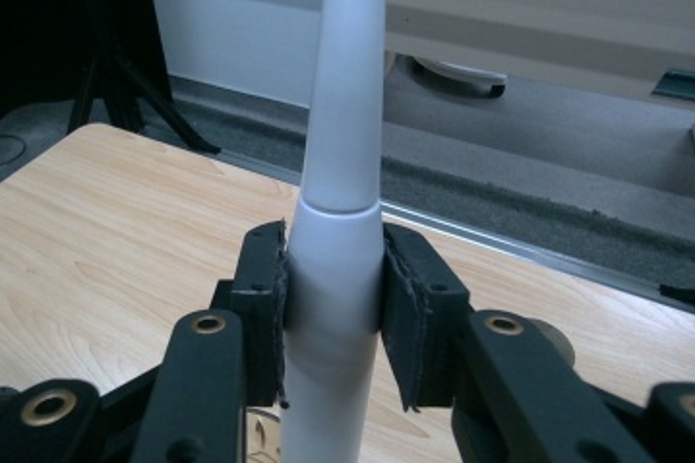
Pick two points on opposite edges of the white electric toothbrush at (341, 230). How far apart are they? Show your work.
Real span ~ 1.9 cm
Edges: (291, 229), (382, 231)
Span in the image = sqrt((382 - 291)**2 + (231 - 229)**2) = 91 px
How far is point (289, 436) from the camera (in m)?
0.122
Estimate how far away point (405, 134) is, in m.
1.512
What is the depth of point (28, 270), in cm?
37.7
